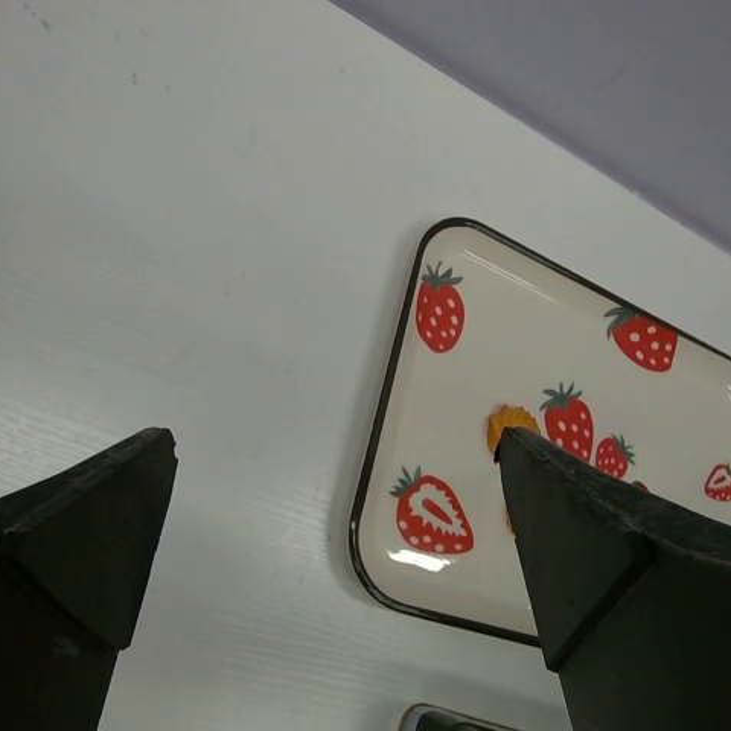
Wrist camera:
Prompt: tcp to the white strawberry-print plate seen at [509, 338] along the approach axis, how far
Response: about 0.206 meters

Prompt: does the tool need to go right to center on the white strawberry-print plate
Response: yes

